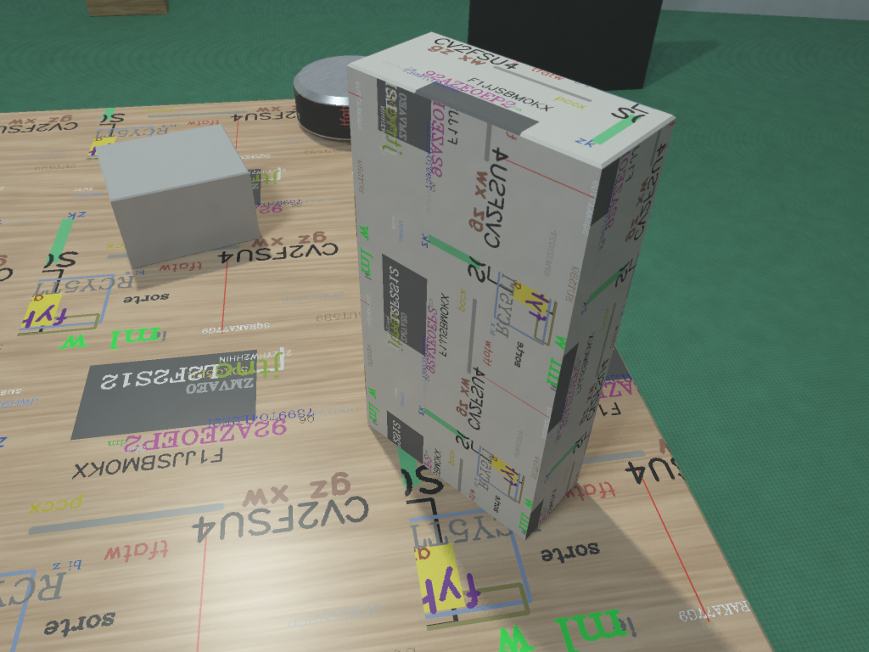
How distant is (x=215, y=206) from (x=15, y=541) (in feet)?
0.664

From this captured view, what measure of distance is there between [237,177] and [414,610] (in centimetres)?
25.6

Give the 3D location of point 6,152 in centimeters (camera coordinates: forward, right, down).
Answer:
(50.0, -30.4, -12.3)

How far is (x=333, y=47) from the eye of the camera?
2973 mm

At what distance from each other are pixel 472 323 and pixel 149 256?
0.814 feet

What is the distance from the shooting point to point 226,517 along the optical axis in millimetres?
286

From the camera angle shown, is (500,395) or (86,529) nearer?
(500,395)

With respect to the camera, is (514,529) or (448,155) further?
(514,529)

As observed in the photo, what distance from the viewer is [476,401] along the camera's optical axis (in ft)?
0.838

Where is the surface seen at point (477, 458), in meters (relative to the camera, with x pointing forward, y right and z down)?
(0.274, 0.017, 0.051)

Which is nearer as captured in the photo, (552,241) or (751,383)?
(552,241)

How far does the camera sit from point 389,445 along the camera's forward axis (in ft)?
1.036

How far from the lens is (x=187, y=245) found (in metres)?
0.411

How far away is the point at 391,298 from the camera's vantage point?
0.849 feet

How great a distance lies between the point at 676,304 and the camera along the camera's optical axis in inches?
69.71

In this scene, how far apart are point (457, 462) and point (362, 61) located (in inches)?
6.17

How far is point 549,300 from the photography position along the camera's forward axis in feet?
0.669
